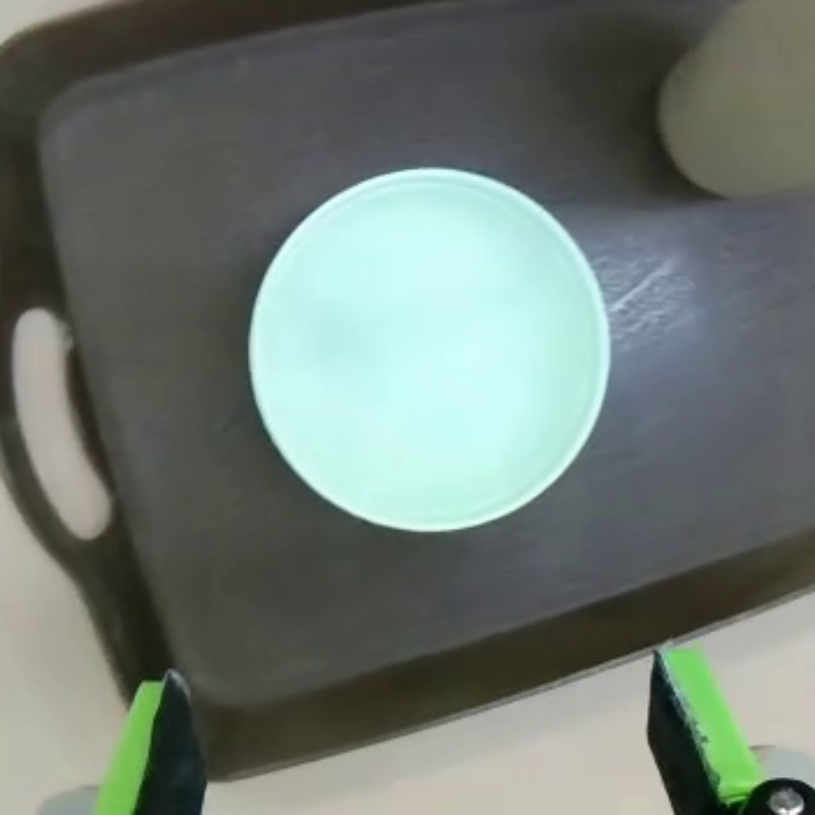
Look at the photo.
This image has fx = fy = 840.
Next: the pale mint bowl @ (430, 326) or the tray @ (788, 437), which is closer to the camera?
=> the pale mint bowl
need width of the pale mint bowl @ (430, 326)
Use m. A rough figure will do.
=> 0.12 m
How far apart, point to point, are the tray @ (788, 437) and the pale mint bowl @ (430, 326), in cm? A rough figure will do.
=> 17 cm
